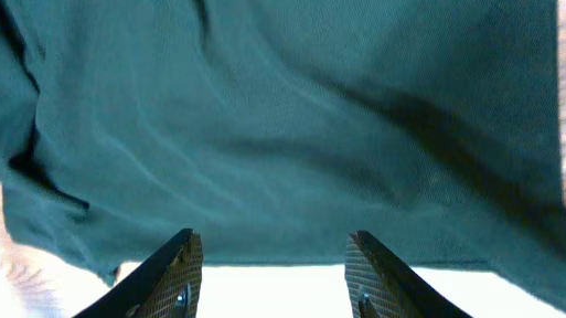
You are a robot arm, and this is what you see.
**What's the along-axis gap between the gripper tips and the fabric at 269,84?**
Along the gripper's pointing direction, the fabric at 269,84 lies ahead of the fingertips by 13.5 centimetres.

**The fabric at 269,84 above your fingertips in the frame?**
Yes.

